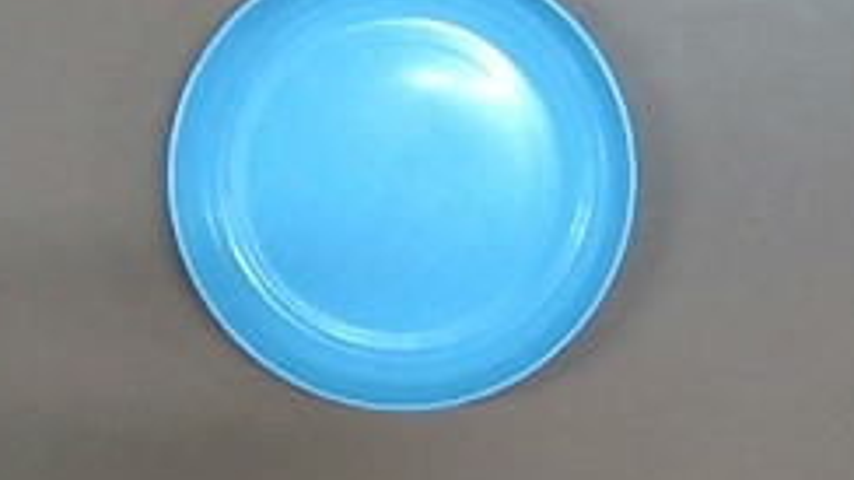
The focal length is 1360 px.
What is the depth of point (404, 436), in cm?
61.0
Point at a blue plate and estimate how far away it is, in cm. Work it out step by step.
Position in the image: (400, 138)
Opposite edges: (169, 176), (635, 176)
Span in pixels = 635 - 169 = 466 px
Physical span ≈ 19.7 cm
Depth = focal length * physical span / span in pixels = 1360 * 19.7 / 466 = 57.5 cm
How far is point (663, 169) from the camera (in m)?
0.594
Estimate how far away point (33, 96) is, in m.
0.595
